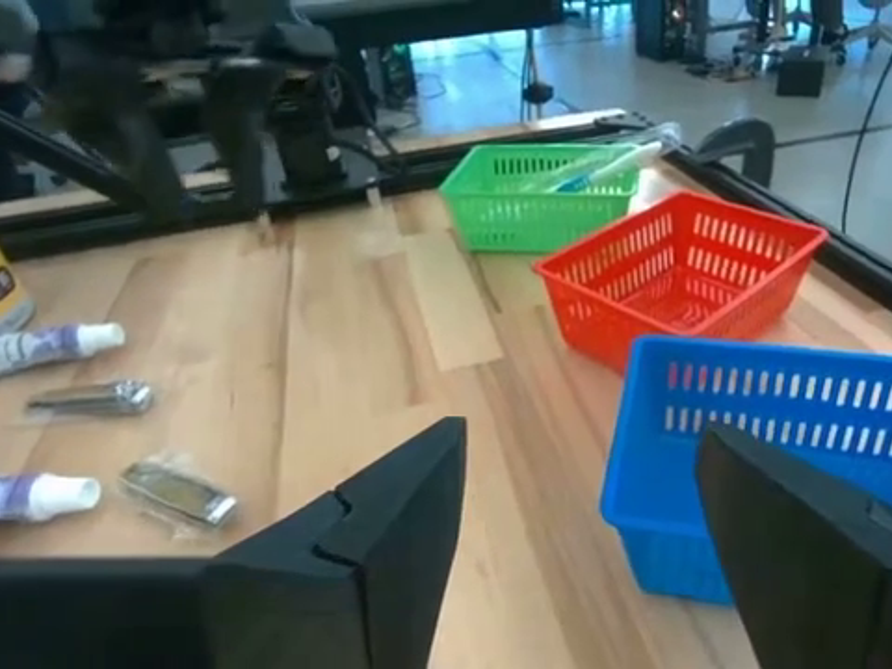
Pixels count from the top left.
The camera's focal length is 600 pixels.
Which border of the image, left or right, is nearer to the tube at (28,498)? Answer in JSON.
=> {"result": "left"}
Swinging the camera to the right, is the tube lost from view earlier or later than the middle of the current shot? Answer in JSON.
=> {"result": "earlier"}
